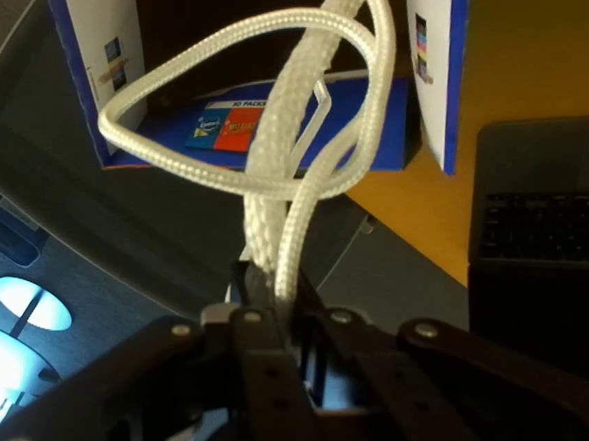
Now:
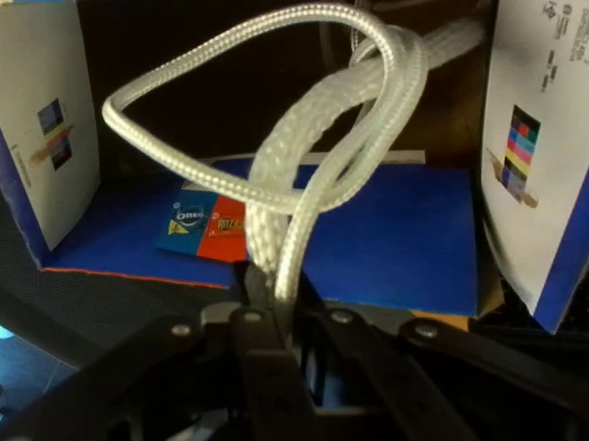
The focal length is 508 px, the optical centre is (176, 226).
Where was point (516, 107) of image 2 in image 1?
[416, 14]
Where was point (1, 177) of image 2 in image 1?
[79, 89]
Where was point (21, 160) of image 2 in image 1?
[92, 78]
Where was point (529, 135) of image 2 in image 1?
[423, 31]
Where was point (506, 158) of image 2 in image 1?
[418, 54]
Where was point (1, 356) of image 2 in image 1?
[57, 348]
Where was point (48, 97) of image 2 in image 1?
[112, 34]
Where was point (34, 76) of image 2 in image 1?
[102, 18]
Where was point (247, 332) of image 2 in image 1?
on the gripper
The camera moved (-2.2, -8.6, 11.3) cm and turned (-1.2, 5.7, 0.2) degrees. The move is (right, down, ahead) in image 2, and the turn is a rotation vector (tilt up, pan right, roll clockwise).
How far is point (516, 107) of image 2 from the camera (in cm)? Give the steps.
Same point in image 1: (416, 14)
Lens distortion: small
Without the rotation = (416, 14) rotated by (1.2, -5.7, -0.2) degrees = (358, 10)
Parallax in x = 358 - 516 = -158 px
Pixels from centre = 358 - 176 = 182 px
Depth = (focal length * move right - pixels from centre * move ahead) / parallax = (508 * (-2.2) - 182 * 11.3) / (-158) = (-1117.6 - 2056.6) / (-158) = -3174.2 / (-158) = 20.1 cm
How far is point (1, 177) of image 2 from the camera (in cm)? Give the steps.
Same point in image 1: (79, 89)
Lens distortion: small
Without the rotation = (79, 89) rotated by (1.2, -5.7, -0.2) degrees = (24, 74)
Parallax in y = 74 - 177 = -103 px
Pixels from centre = 74 - 226 = -152 px
Depth = (focal length * move down - pixels from centre * move ahead) / parallax = (508 * (-8.6) - (-152) * 11.3) / (-103) = (-4368.8 - (-1717.6)) / (-103) = -2651.2 / (-103) = 25.7 cm
